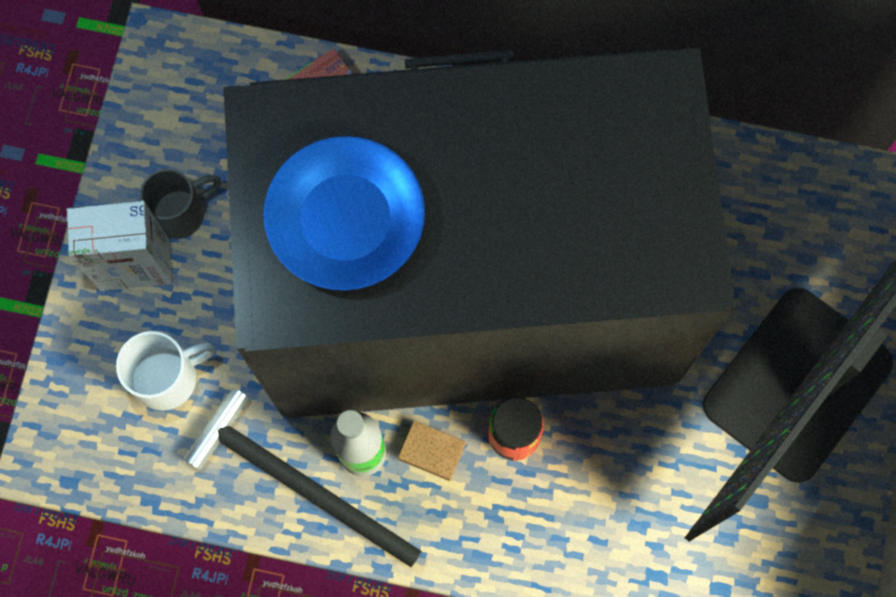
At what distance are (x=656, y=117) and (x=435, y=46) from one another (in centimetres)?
89.4

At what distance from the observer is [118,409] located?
1.947 meters

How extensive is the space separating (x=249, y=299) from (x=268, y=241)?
0.066 metres

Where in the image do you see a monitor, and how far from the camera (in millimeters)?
(779, 376), 1941 millimeters

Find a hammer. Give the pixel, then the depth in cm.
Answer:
(291, 478), 189.7 cm

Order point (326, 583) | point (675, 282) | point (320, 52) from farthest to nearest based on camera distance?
point (326, 583)
point (320, 52)
point (675, 282)

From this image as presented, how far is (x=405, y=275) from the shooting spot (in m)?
1.567

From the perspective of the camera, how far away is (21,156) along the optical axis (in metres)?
3.017

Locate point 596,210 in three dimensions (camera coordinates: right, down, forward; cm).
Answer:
(15.8, -9.3, 158.3)

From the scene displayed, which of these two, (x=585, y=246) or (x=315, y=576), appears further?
(x=315, y=576)

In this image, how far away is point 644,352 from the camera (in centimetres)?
172.5

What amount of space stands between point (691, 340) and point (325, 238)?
43.4cm

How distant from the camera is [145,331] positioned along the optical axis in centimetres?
197.2

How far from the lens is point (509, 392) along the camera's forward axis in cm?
189.7

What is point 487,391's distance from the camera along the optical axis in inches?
73.95

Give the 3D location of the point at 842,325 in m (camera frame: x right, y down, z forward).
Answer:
(0.516, 0.035, 1.958)

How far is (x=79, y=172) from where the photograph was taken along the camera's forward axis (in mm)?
3007

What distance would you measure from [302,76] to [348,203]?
0.489 m

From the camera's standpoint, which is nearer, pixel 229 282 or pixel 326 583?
pixel 229 282
